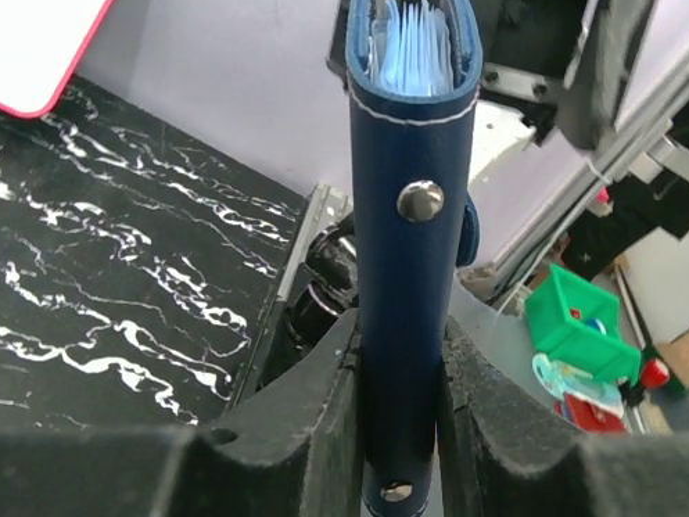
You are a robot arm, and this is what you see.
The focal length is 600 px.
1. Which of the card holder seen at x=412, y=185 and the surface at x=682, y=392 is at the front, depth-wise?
The card holder seen at x=412, y=185.
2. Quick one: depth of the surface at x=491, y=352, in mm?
780 millimetres.
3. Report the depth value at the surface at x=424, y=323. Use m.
0.104 metres.
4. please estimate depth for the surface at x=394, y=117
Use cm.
7.9 centimetres.
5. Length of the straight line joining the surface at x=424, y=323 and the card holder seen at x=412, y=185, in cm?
2.9 centimetres.
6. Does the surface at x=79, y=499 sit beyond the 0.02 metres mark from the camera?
Yes.
